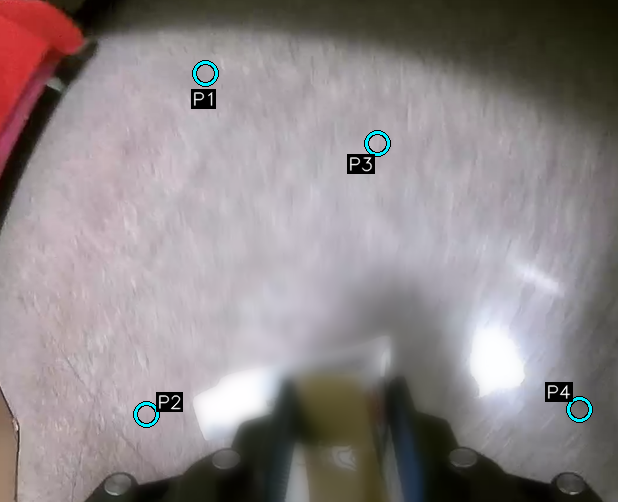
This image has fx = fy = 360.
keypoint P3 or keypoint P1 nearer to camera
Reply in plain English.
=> Comparing keypoint P3 and keypoint P1, the smaller distance from the camera belongs to keypoint P3.
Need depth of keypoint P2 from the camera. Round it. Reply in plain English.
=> The z-distance from the camera to keypoint P2 is 11 inches.
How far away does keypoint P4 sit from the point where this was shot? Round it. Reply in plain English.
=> The photo places keypoint P4 at a depth of 7 inches.
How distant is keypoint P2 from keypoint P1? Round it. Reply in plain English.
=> Measured in 3D, the distance from keypoint P1 to keypoint P2 is 14 inches.
